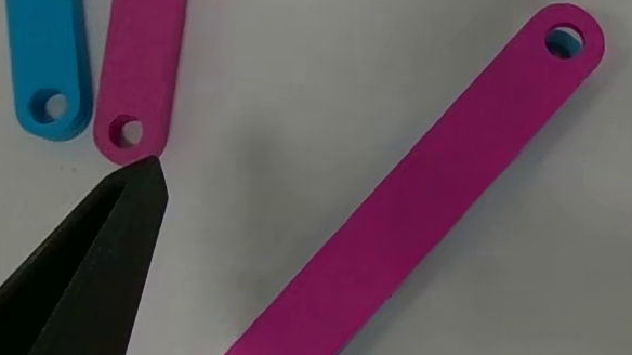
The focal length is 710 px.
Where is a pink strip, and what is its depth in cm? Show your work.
Location: (357, 268)
Edges: (375, 188), (436, 244)
Apparent span = √((436 − 375)² + (244 − 188)²) = 83 px
Real span ≈ 1.9 cm
Depth = focal length × real span / apparent span = 710 × 1.9 / 83 = 16.3 cm
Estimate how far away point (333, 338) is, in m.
0.165
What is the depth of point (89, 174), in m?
0.188
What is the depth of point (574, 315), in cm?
17.6
